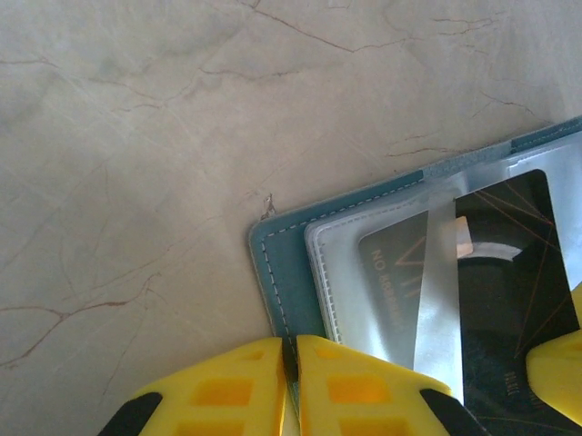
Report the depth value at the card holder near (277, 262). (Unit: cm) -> About 8.9 cm.
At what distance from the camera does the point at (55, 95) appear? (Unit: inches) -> It's roughly 2.7 in from the lens.
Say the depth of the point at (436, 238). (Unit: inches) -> Roughly 3.8 in.
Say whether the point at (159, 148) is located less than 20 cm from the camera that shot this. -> Yes
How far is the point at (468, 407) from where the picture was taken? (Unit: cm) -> Looks like 10.5 cm.
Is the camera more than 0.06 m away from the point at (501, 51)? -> Yes
